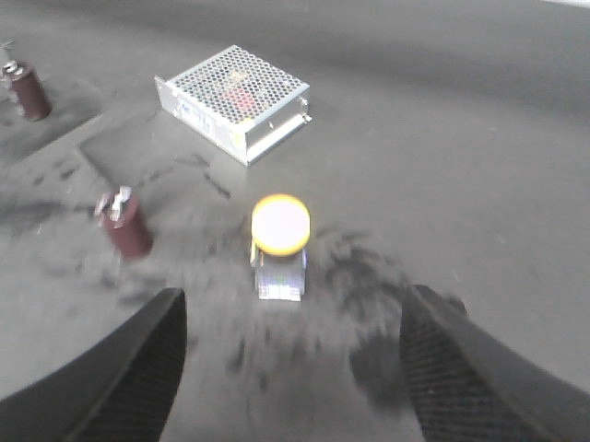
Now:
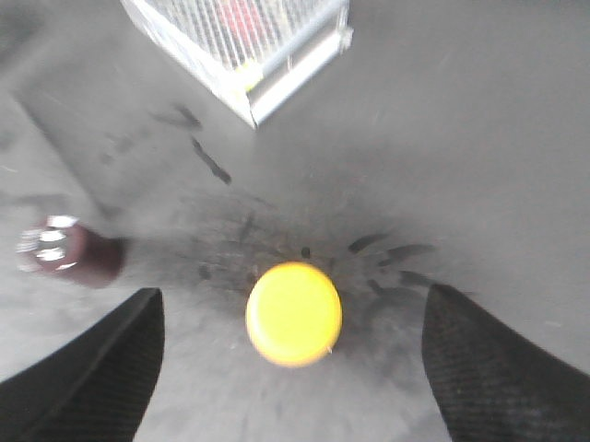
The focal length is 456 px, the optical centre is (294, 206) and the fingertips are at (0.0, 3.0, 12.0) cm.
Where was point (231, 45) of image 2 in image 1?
[235, 111]
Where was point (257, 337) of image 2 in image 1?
[257, 239]
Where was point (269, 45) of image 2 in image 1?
[259, 111]
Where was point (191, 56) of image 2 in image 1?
[206, 118]
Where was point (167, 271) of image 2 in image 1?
[184, 251]
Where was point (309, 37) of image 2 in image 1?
[285, 106]
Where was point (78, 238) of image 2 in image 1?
[133, 207]
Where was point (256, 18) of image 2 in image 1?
[251, 98]
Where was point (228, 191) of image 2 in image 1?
[228, 203]
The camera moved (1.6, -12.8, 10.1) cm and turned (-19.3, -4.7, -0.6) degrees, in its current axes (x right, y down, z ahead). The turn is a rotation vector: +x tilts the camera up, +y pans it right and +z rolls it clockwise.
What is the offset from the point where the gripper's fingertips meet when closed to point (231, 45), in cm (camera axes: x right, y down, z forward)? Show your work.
Match in image 1: (235, 111)
Lens distortion: small
With the camera's turn undone = (235, 111) rotated by (19.3, 4.7, 0.6) degrees = (269, -68)
Parallax in y = -68 - 45 = -113 px
Pixels from centre = -68 - 206 = -274 px
Depth = (focal length × move down - pixels from centre × move ahead) / parallax = (456 × (-12.8) - (-274) × 10.1) / (-113) = (-5836.8 - (-2767.4)) / (-113) = -3069.4 / (-113) = 27.2 cm
Right of the camera = (x - centre x) × depth / focal length = (231 - 294) × 27.2 / 456 = -3.8 cm
Down from the camera = (y - centre y) × depth / focal length = (45 - 206) × 27.2 / 456 = -9.6 cm
Offset = (right, down, depth) - fingertips = (-3.8, -9.6, 27.2) - (0.0, 3.0, 12.0) = (-3.8, -12.6, 15.2) cm
Is that point where the fingertips would close? no
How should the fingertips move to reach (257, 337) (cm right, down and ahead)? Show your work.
Match in image 1: (257, 239)
Lens distortion: small
With the camera's turn undone = (257, 239) rotated by (19.3, 4.7, 0.6) degrees = (295, 82)
Parallax in y = 82 - 337 = -255 px
Pixels from centre = 82 - 206 = -124 px
Depth = (focal length × move down - pixels from centre × move ahead) / parallax = (456 × (-12.8) - (-124) × 10.1) / (-255) = (-5836.8 - (-1252.4)) / (-255) = -4584.4 / (-255) = 18.0 cm
Right of the camera = (x - centre x) × depth / focal length = (257 - 294) × 18.0 / 456 = -1.5 cm
Down from the camera = (y - centre y) × depth / focal length = (337 - 206) × 18.0 / 456 = 5.2 cm
Offset = (right, down, depth) - fingertips = (-1.5, 5.2, 18.0) - (0.0, 3.0, 12.0) = (-1.5, 2.2, 6.0) cm
Is that point where the fingertips would close? no
